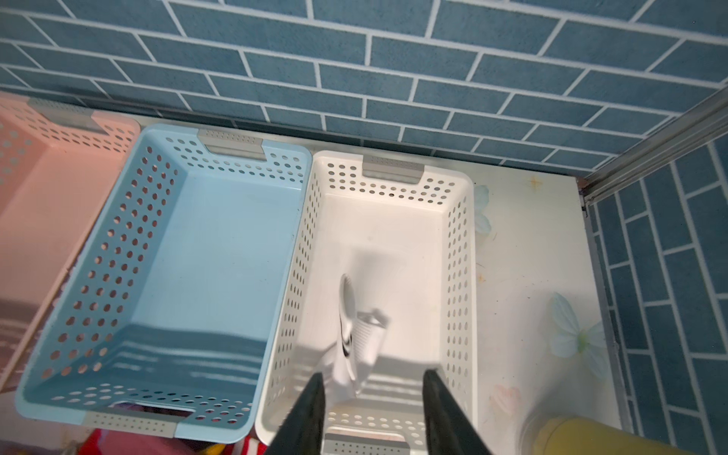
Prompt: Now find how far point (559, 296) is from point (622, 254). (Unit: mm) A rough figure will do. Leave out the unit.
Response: 152

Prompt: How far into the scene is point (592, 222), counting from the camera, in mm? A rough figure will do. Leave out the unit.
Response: 482

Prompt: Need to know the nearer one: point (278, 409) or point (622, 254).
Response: point (278, 409)

